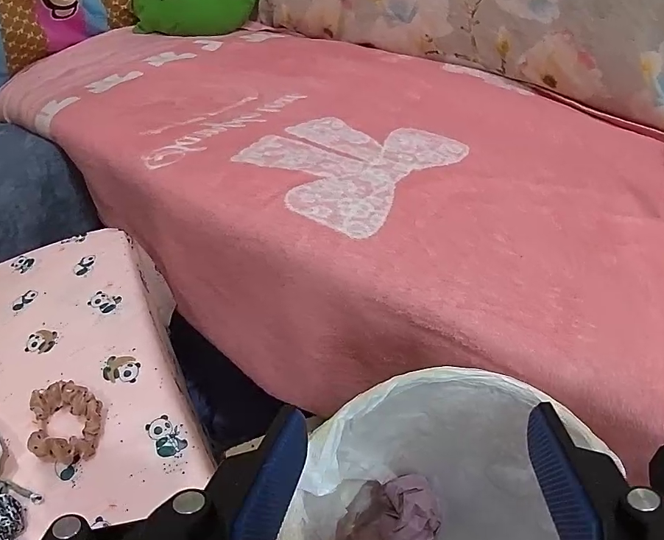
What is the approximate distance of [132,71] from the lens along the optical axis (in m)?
0.794

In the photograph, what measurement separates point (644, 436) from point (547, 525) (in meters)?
0.125

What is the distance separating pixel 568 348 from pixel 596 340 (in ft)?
0.108

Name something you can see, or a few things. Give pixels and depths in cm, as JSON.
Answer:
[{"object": "tan scrunchie", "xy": [67, 421], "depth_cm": 30.2}, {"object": "white bag", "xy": [453, 384], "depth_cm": 34.0}, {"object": "pink blanket", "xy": [483, 256], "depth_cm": 41.1}]

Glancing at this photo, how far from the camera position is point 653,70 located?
24.72 inches

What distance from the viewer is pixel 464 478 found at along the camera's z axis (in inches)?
15.92

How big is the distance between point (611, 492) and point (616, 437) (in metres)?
0.296

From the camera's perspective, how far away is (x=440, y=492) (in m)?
0.424

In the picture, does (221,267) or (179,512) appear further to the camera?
(221,267)

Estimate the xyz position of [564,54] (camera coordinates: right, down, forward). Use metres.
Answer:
(0.432, -0.435, 0.731)

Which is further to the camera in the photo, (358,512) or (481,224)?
(481,224)

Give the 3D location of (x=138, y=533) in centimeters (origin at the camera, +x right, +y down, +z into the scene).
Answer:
(-4.4, 5.4, 7.8)

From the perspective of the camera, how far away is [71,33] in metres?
0.885

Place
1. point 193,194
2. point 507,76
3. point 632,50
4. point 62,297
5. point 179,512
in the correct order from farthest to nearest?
point 507,76 → point 632,50 → point 193,194 → point 62,297 → point 179,512

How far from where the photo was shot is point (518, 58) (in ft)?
2.630

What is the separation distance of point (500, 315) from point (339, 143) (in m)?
0.316

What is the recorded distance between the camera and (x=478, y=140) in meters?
0.601

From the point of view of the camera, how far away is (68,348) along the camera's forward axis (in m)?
0.357
